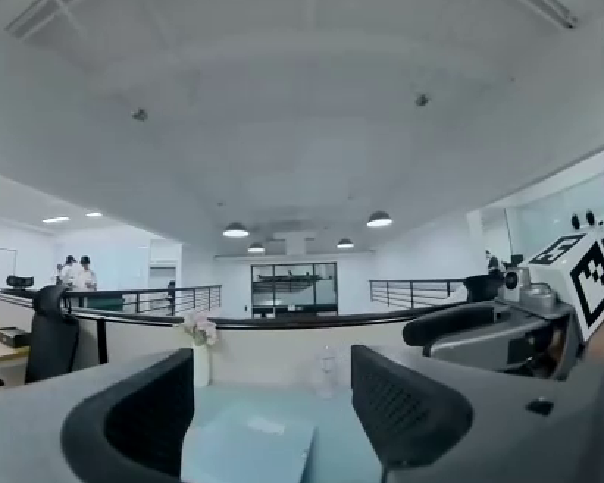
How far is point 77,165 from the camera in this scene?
5.866 feet

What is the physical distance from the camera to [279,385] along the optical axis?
81.7 centimetres

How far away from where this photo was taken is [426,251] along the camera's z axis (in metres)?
5.312

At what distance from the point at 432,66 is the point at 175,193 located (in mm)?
4841

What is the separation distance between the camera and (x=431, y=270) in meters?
5.066

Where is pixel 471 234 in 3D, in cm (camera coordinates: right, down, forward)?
(340.8, -14.2, 398.2)

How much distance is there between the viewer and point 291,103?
110.81 inches

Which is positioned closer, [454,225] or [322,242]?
[454,225]

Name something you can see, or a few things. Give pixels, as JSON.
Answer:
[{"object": "blue folder", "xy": [257, 455]}]

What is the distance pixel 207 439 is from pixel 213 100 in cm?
336.0

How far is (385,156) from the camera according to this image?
13.447ft

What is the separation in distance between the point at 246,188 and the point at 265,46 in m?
3.202

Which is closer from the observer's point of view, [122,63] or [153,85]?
[122,63]

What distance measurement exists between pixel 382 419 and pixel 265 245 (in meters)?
7.515

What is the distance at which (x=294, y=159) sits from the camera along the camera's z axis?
401.7 centimetres

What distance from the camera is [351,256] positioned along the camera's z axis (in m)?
8.177

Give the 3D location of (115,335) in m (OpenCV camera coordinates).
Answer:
(-0.869, 0.457, 0.780)

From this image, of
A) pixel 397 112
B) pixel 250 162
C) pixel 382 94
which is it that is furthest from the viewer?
pixel 250 162
